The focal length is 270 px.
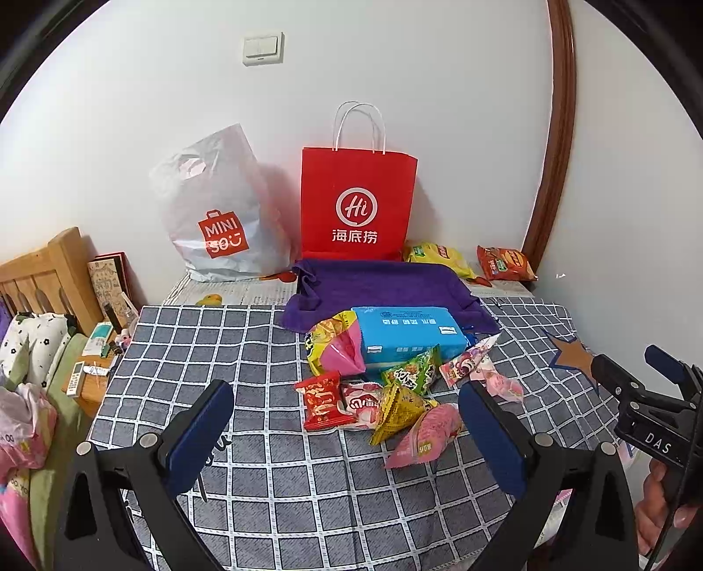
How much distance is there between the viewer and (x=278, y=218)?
54.2 centimetres

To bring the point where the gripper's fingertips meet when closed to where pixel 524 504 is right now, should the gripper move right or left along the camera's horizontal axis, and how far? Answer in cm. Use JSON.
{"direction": "right", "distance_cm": 4.2}

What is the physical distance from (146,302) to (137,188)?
0.386 m

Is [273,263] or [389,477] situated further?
[273,263]

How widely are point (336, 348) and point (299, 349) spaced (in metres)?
0.096

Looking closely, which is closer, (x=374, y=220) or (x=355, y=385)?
(x=355, y=385)

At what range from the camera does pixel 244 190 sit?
1.442ft

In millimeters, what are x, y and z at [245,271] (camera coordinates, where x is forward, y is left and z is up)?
(542, 214, 72)

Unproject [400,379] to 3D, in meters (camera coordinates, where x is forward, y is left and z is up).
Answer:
(0.328, -0.067, -0.093)

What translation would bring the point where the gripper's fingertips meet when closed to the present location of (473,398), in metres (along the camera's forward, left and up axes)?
(-0.038, -0.049, -0.001)

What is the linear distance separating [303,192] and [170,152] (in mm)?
374

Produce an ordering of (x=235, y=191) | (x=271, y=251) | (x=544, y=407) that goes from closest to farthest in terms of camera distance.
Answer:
1. (x=544, y=407)
2. (x=235, y=191)
3. (x=271, y=251)

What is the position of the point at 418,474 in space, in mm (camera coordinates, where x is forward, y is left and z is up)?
(238, -75, -179)

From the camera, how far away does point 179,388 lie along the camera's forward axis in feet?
0.985

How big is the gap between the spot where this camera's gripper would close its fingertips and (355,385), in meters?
0.217

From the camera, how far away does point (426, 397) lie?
0.333 meters

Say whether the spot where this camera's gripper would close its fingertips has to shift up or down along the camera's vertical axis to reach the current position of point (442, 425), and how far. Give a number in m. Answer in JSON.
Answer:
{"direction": "down", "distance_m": 0.077}

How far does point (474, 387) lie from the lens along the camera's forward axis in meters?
0.095

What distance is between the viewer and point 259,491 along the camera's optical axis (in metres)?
0.212

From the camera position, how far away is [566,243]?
57.6cm

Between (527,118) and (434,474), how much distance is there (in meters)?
0.842

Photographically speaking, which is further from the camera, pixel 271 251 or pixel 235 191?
pixel 271 251

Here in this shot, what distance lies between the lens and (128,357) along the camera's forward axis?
1.060 ft

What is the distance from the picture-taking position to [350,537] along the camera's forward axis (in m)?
0.180

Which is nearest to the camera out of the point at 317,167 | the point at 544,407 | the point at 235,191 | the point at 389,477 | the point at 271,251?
the point at 389,477

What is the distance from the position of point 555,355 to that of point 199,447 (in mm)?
553

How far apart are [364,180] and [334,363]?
366 millimetres
